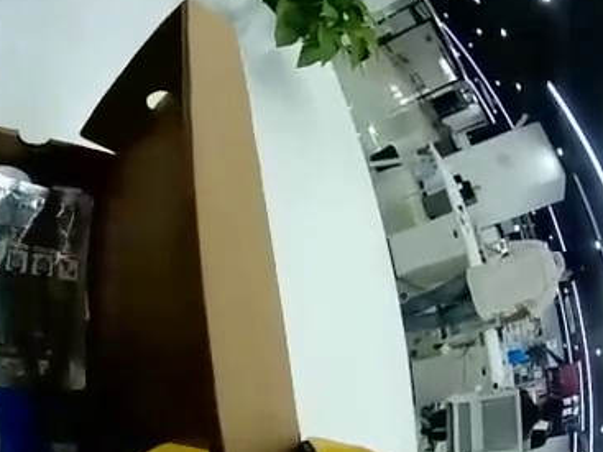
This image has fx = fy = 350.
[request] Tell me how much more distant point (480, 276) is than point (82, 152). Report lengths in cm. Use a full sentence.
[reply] The distance from the camera to point (480, 276) exceeds that to point (82, 152) by 205 centimeters.
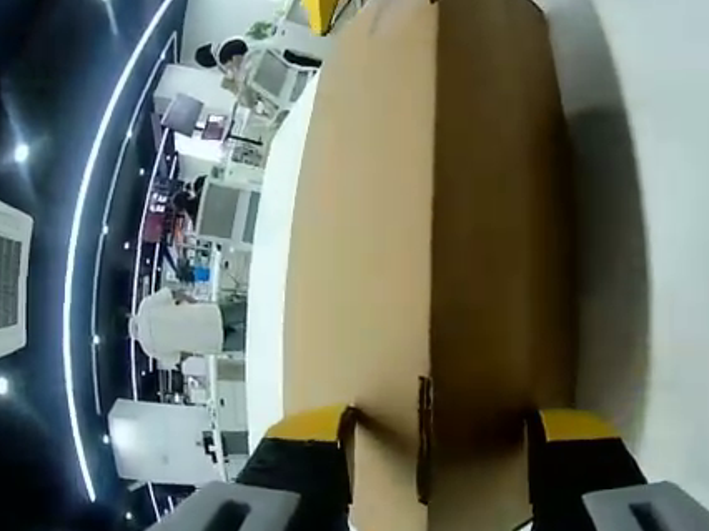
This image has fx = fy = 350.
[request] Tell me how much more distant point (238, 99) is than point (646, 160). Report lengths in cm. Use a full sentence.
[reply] The distance from the camera to point (238, 99) exceeds that to point (646, 160) by 241 centimeters.
